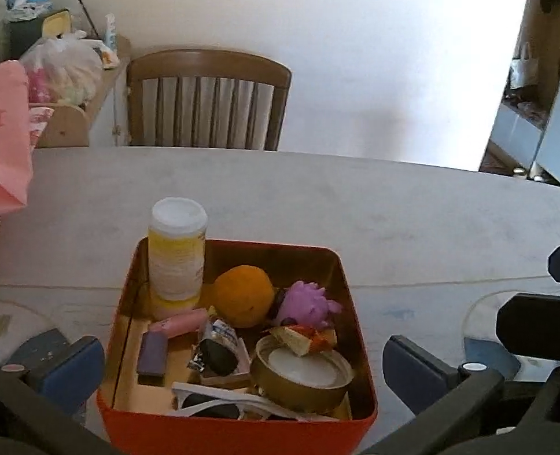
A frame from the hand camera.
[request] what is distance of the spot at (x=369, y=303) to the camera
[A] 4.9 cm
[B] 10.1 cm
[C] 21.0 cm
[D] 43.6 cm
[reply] D
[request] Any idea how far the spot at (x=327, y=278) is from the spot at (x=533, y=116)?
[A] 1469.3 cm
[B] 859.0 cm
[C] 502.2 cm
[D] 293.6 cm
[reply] D
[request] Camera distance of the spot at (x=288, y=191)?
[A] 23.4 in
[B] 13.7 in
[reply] A
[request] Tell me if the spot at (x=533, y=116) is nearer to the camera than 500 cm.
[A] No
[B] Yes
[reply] B
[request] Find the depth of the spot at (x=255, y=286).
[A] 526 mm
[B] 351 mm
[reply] B
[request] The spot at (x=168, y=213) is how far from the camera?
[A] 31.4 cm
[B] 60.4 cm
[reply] A
